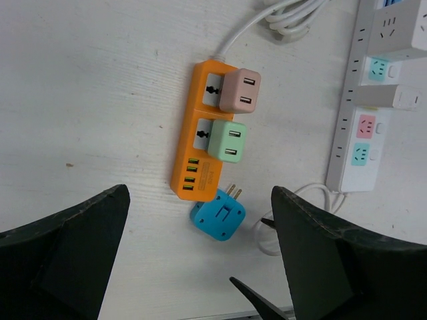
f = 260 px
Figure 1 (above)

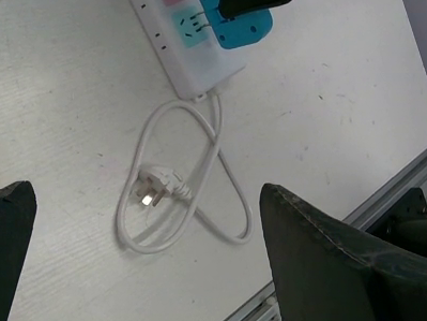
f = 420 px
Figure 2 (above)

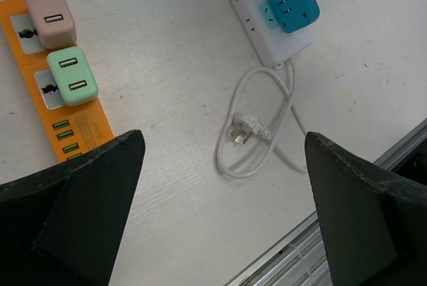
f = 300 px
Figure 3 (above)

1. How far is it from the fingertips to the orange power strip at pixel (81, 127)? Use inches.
6.8 in
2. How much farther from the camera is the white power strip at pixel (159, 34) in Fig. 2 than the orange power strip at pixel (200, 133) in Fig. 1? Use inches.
3.9 in
